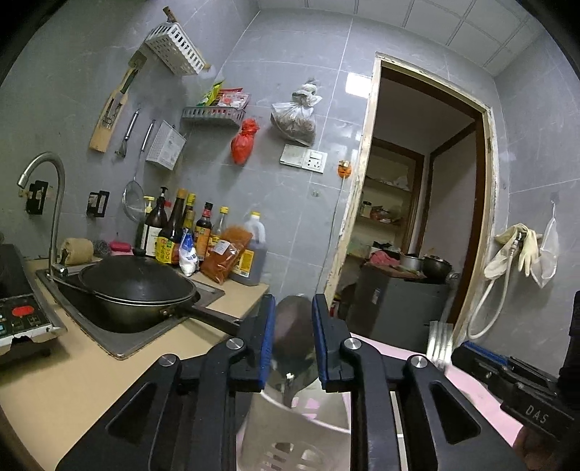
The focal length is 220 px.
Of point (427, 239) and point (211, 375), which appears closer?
point (211, 375)

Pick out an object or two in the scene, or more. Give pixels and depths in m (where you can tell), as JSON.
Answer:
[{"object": "induction cooker", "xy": [19, 318]}, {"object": "metal spoon", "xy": [293, 321]}, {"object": "black wok", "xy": [135, 286], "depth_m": 0.358}, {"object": "tap", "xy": [58, 203]}, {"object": "doorway", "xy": [416, 217], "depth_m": 1.922}, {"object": "white utensil holder", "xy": [290, 434]}]

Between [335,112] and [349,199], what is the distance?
381 mm

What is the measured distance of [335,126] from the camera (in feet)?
2.64

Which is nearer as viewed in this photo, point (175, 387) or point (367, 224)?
point (175, 387)

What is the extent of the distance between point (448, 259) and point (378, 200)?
3.357ft

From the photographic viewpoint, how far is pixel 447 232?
1371 mm

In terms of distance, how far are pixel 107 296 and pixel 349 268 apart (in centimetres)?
202.9

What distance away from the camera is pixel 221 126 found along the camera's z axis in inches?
32.98

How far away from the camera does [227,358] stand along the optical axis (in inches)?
2.86

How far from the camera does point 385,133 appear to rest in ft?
6.32

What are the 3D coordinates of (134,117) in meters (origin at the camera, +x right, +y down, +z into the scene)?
(-0.515, -0.417, 0.506)

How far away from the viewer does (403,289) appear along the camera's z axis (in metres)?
1.15

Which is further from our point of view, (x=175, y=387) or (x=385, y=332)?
(x=385, y=332)

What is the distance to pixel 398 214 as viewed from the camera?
208.7 centimetres

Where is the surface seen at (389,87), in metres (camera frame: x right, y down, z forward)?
(0.741, -1.191, 1.253)

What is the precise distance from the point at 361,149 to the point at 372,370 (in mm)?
890

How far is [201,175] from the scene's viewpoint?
85.5 cm
